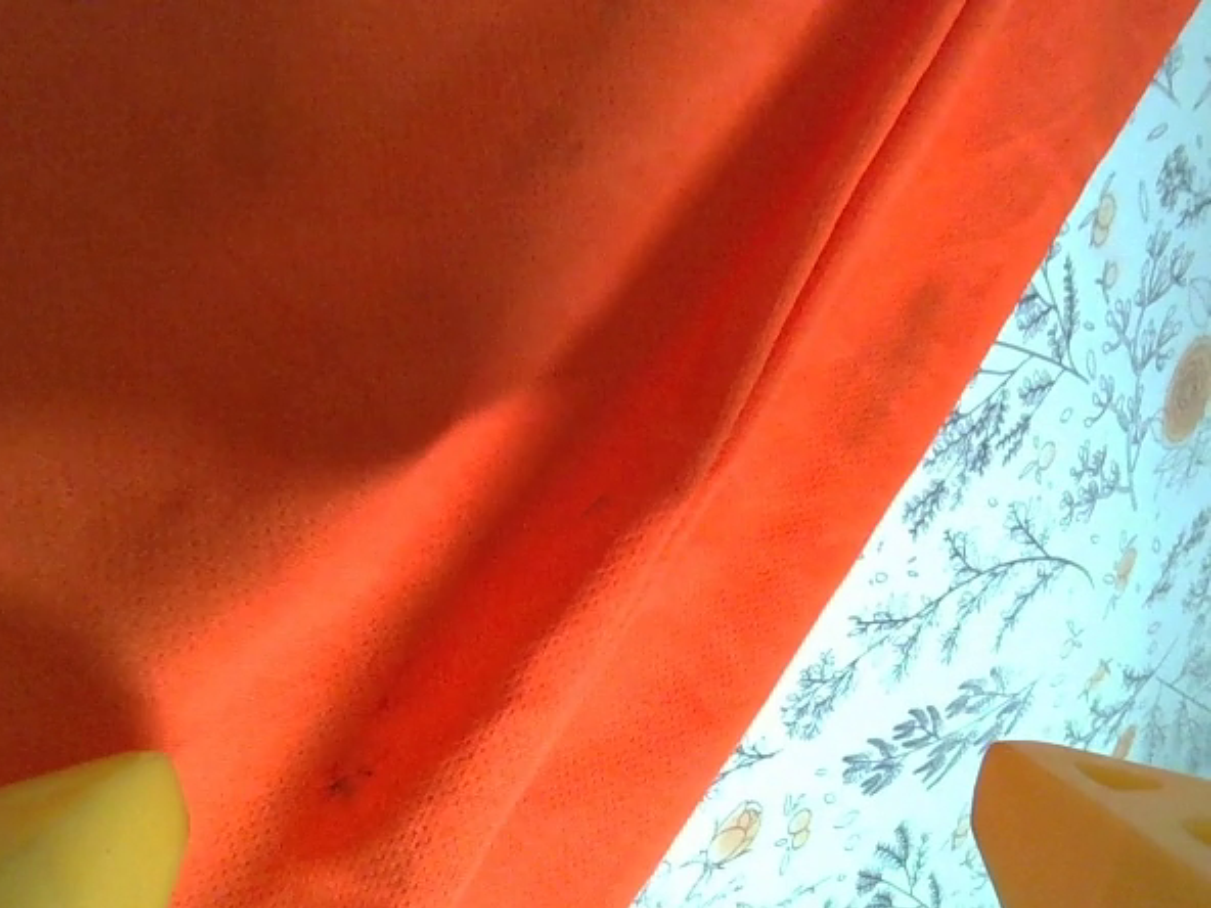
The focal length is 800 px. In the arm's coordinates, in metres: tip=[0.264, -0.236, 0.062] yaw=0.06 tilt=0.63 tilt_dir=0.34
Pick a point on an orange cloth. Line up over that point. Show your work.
Orange cloth: pixel (422, 389)
Where the gripper would land: (473, 690)
Gap right in the image ≈ 0.001 m
Gap up in the image ≈ 0.042 m
Image right, in the arm's axes = (cos(yaw), sin(yaw)) = (cos(0.06), sin(0.06)) = (0.998, 0.060)
Image up, in the arm's axes = (-sin(yaw), cos(yaw)) = (-0.060, 0.998)
Move = gap right × image right + gap up × image up = 0.001 × (0.998, 0.060) + 0.042 × (-0.060, 0.998) = (-0.002, 0.042) m
Goal = tip + move = (0.264, -0.236) + (-0.002, 0.042) = (0.262, -0.194) m
Length of the move = √((-0.002)² + 0.042²) = 0.042 m
Already lined up (within 0.02 m)? 0.042 ≥ 0.02, so no
